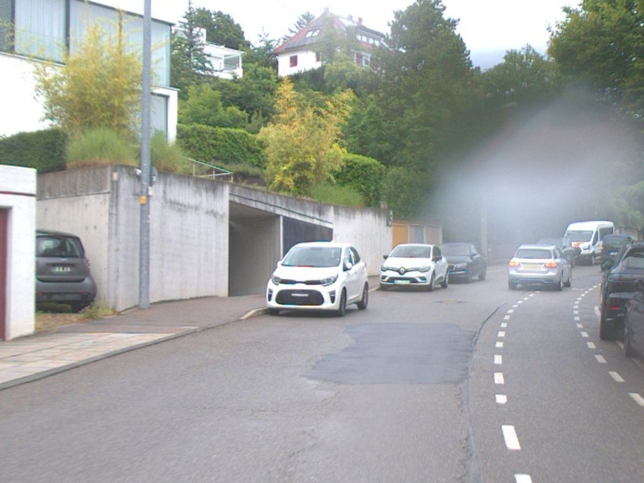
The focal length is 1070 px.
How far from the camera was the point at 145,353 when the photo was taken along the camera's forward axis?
15036mm

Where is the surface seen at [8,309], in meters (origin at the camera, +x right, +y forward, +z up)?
(-5.09, 17.93, -1.06)

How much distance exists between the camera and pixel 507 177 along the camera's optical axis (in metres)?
69.9

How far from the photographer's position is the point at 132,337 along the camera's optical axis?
17460 mm

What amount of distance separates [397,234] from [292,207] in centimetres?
1880

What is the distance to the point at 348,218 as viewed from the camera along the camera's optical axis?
40117 millimetres

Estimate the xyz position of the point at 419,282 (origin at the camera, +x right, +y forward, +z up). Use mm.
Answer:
(3060, 33484, -1235)

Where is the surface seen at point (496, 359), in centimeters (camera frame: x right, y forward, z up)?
(244, 1485, -157)

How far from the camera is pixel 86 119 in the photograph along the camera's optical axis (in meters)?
26.1

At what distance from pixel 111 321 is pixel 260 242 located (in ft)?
44.7

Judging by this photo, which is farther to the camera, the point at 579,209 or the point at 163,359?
the point at 579,209

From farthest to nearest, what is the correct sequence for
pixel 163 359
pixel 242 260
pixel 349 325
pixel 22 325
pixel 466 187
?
pixel 466 187
pixel 242 260
pixel 349 325
pixel 22 325
pixel 163 359

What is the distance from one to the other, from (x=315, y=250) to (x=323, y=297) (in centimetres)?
174

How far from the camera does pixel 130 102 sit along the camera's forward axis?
25362 mm

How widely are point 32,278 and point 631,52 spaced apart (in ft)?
37.8

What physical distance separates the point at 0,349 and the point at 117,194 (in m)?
6.80

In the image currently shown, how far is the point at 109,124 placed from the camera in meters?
26.0

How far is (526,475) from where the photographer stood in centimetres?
718

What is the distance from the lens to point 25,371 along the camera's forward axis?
12.7m

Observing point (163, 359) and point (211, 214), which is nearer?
point (163, 359)

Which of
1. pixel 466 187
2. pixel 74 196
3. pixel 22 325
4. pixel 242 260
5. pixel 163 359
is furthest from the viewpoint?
pixel 466 187

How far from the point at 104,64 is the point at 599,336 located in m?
13.8
